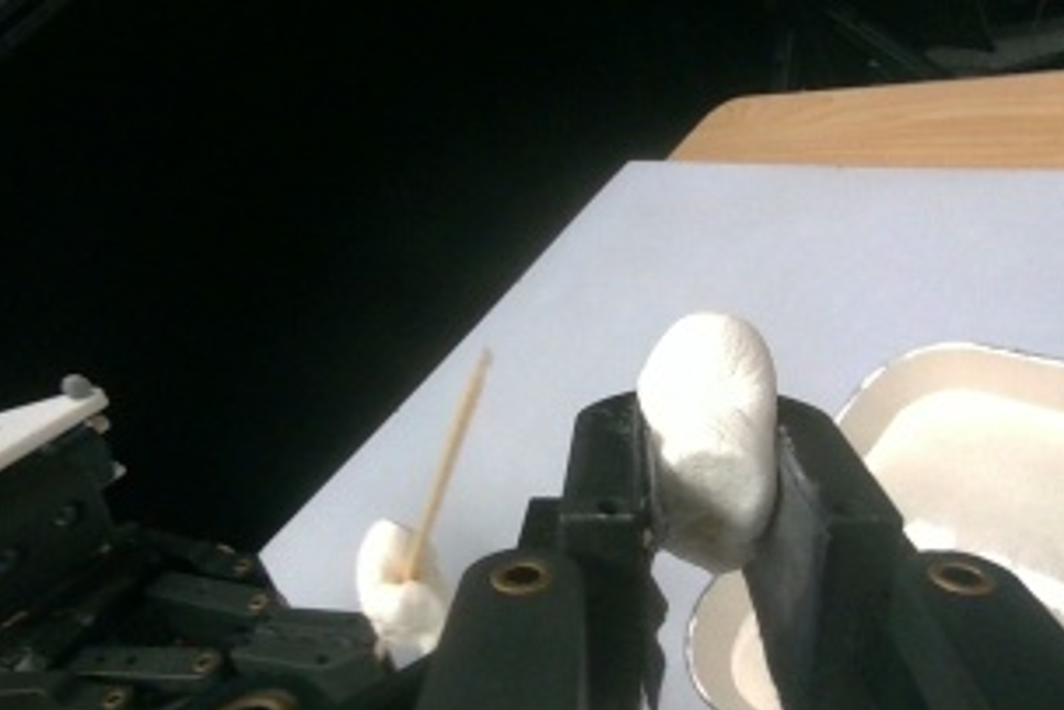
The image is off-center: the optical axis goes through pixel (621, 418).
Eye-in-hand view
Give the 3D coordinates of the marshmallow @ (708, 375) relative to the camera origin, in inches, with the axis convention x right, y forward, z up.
(0.5, 4.0, 0.2)

